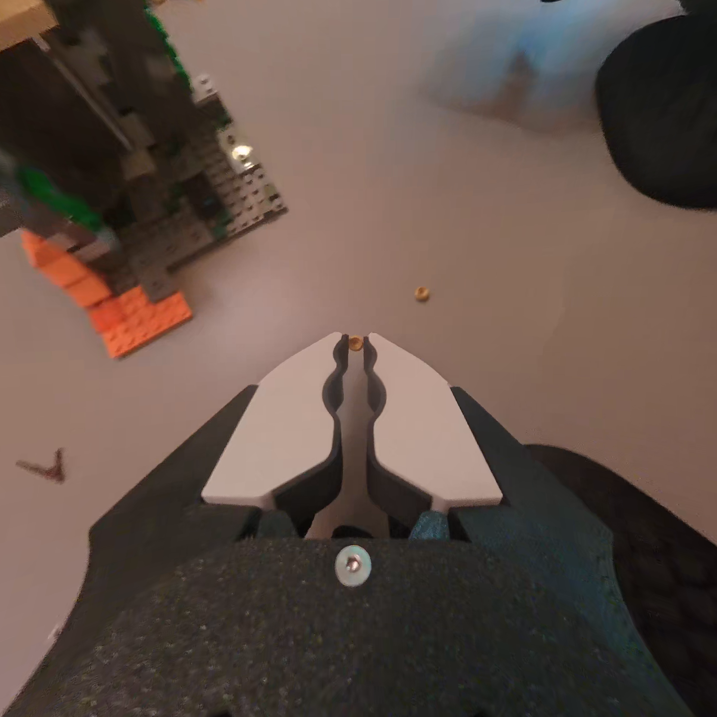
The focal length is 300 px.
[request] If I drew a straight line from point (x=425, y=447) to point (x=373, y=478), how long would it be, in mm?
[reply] 15 mm
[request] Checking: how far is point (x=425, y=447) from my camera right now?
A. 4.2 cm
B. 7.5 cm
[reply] B.
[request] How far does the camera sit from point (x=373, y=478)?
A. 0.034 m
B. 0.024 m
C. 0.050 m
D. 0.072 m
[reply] D.
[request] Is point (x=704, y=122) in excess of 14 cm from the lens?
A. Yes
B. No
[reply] A.
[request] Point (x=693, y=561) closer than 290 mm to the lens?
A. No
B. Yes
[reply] B.
